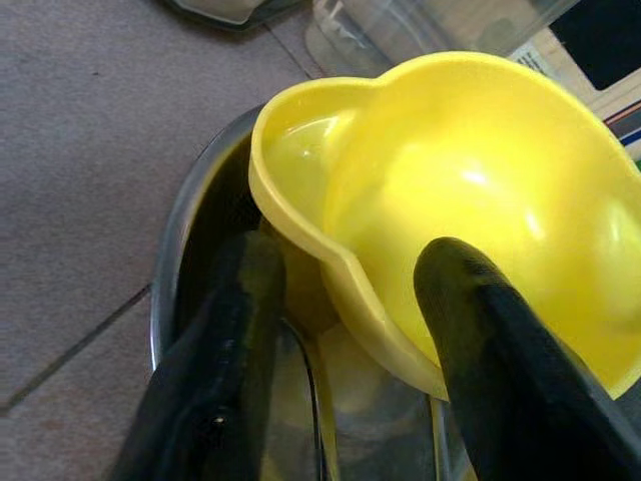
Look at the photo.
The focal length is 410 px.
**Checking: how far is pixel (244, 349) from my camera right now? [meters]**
0.060 meters.

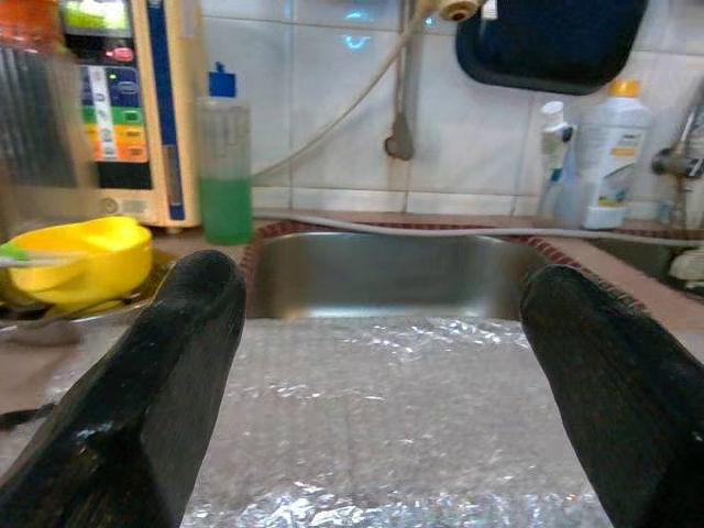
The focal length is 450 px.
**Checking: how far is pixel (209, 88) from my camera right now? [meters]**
0.492 meters.

